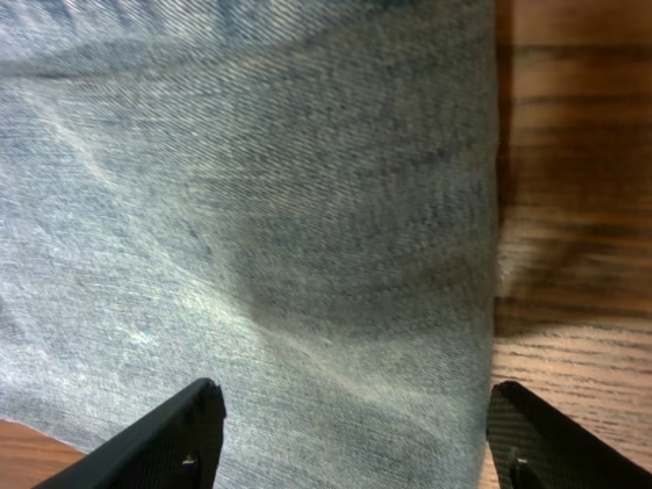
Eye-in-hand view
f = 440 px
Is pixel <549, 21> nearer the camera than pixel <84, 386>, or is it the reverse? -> Pixel <549, 21>
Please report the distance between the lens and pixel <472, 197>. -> 9.1 centimetres
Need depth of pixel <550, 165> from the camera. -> 8.4 centimetres
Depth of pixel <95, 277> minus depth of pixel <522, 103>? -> 6.7 centimetres
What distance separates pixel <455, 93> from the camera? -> 8.2 centimetres
